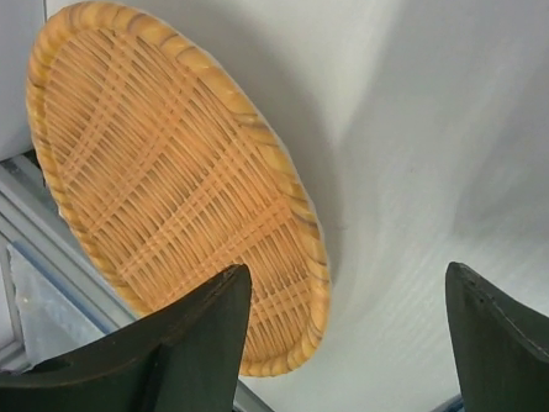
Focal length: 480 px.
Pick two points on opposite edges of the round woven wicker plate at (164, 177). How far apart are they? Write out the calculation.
True size ≈ 16.6 cm
Edge pixels: (52, 17), (302, 363)
Size in the image = √((302 − 52)² + (363 − 17)²) = 427 px
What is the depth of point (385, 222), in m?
0.171
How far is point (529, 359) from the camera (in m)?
0.080
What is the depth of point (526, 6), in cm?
11.5
